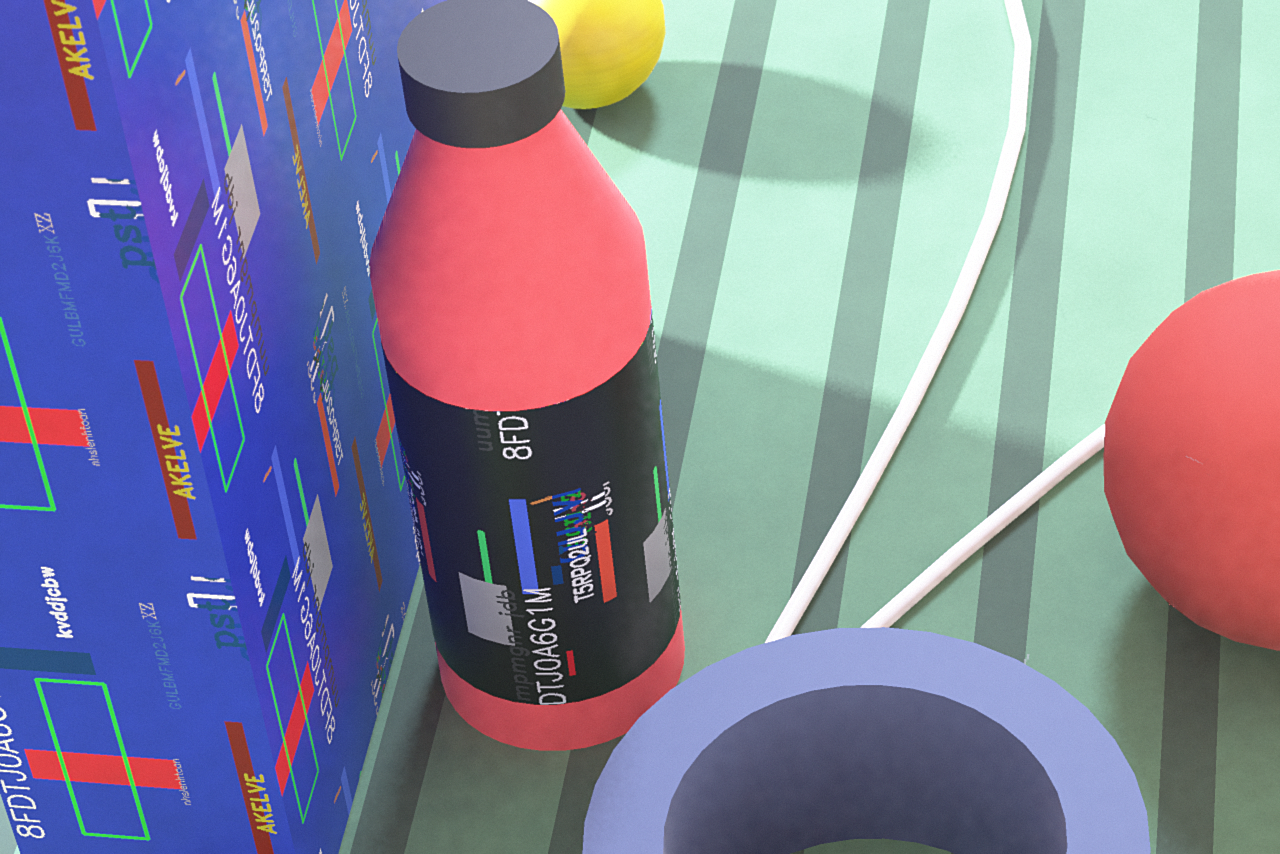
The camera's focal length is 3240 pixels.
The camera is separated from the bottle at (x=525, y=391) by 620 mm.
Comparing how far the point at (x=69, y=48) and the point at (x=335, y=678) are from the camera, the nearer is the point at (x=69, y=48).
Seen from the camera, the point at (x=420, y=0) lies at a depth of 707 mm.
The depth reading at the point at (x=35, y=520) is 585 mm.
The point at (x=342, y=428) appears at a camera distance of 661 mm.
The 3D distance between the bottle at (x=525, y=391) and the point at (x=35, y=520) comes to 97 mm.
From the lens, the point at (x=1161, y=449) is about 662 mm away.
